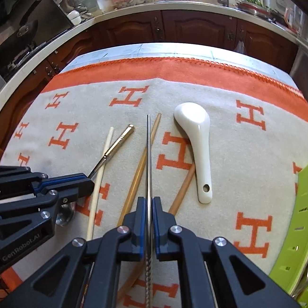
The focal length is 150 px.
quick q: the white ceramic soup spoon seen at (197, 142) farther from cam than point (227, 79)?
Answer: No.
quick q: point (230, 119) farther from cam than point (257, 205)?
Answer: Yes.
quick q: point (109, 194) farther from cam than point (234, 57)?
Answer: No.
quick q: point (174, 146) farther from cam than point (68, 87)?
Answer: No.
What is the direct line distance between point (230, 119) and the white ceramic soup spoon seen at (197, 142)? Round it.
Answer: Approx. 3 inches.
